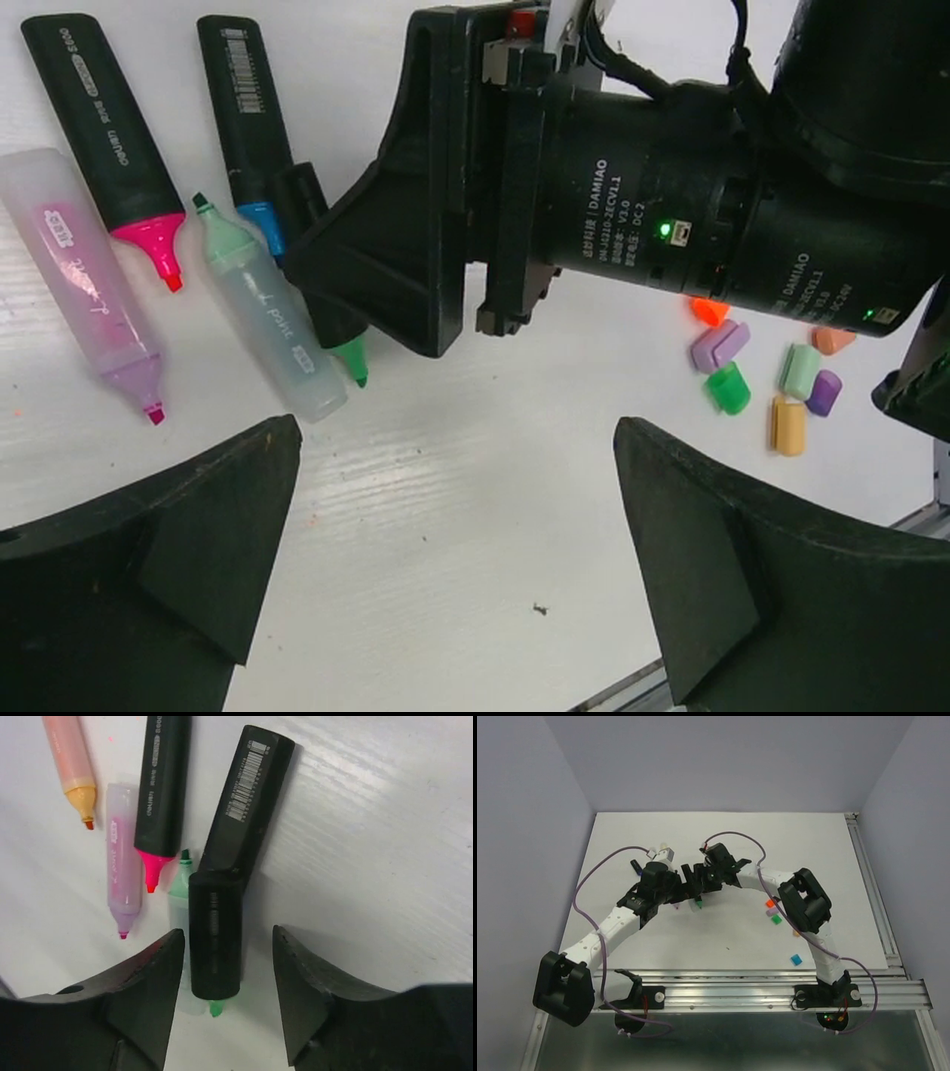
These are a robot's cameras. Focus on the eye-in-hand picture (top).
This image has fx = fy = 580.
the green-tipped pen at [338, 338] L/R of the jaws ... left
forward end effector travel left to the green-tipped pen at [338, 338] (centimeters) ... 9
